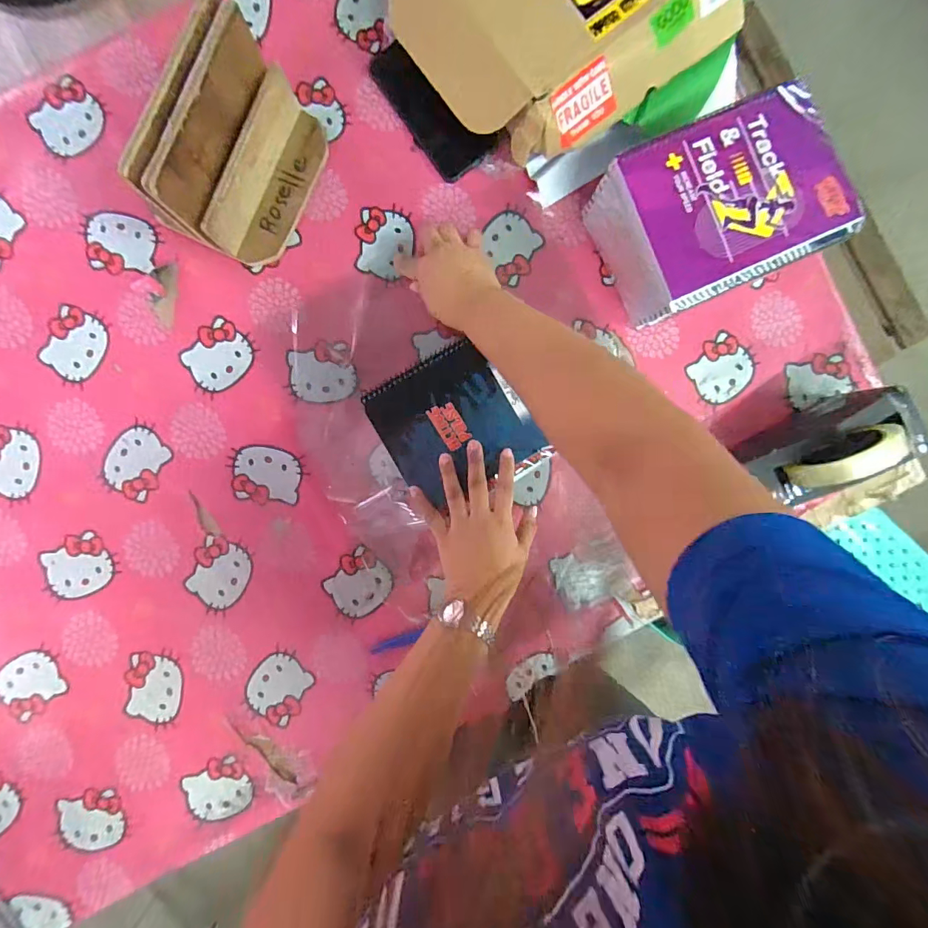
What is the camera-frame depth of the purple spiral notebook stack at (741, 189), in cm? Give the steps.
Edges: (600, 255), (835, 149)
True span parallel to the image plane: about 27.9 cm
Apparent span = sqrt((835 - 600)^2 + (255 - 149)^2) = 258 px
Focal length: about 440 px
Depth = focal length * true span / apparent span = 440 * 27.9 / 258 = 47.6 cm
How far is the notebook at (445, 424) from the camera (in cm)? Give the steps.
Edges: (441, 349), (533, 507)
True span parallel to the image plane: about 19.7 cm
Apparent span = sqrt((533 - 441)^2 + (507 - 349)^2) = 183 px
Depth = focal length * true span / apparent span = 440 * 19.7 / 183 = 47.4 cm
